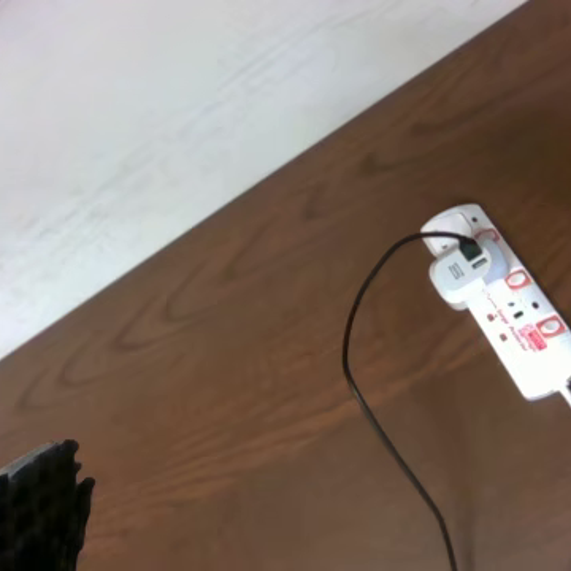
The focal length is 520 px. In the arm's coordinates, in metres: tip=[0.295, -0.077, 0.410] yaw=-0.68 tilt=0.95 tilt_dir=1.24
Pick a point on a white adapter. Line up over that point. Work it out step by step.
White adapter: at (486, 284)
Spot straight below the gripper: (528, 514)
Offset right in the picture ≈ -0.003 m
Offset up in the picture ≈ 0.197 m
Picture right, in the arm's axes = (cos(yaw), sin(yaw)) = (cos(-0.68), sin(-0.68)) = (0.778, -0.629)
Picture up, in the arm's axes = (-sin(yaw), cos(yaw)) = (0.629, 0.778)
Move = offset right × picture right + offset up × picture up = -0.003 × (0.778, -0.629) + 0.197 × (0.629, 0.778) = (0.122, 0.155) m
Goal = tip + move = (0.295, -0.077) + (0.122, 0.155) = (0.417, 0.078) m
Distance to move = √(0.122² + 0.155²) = 0.197 m
Lined up before moving (within 0.02 m)? 0.197 ≥ 0.02, so no
